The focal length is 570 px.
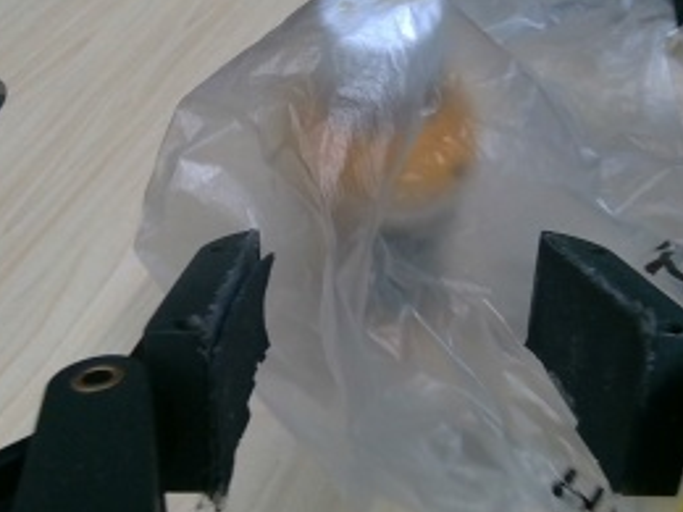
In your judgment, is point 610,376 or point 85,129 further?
point 85,129

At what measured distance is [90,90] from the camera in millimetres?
357

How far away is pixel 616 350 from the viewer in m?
0.075

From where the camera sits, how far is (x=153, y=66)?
365 millimetres

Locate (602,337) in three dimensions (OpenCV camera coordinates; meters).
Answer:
(0.036, 0.011, 0.078)

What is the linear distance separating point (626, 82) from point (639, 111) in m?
0.016

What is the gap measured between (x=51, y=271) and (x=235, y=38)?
19.0 centimetres

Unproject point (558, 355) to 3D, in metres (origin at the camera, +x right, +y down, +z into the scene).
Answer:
(0.035, 0.016, 0.091)

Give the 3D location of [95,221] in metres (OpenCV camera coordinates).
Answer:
(-0.133, -0.019, 0.308)

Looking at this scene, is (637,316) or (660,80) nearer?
(637,316)

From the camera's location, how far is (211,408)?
0.070m

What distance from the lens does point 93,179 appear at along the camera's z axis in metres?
0.322

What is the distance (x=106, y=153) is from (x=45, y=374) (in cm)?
13.2

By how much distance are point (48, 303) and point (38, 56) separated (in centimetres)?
19.1

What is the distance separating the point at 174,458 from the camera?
2.83 inches

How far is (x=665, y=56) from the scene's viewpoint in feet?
0.917

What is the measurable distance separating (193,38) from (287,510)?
0.298m

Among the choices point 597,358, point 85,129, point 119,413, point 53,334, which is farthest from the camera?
point 85,129

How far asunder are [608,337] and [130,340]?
241 mm

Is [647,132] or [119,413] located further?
[647,132]

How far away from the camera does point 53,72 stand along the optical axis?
36.8 centimetres

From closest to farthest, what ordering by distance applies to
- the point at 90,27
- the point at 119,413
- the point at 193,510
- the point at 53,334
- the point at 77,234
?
the point at 119,413
the point at 193,510
the point at 53,334
the point at 77,234
the point at 90,27

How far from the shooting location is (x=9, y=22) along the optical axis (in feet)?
1.298
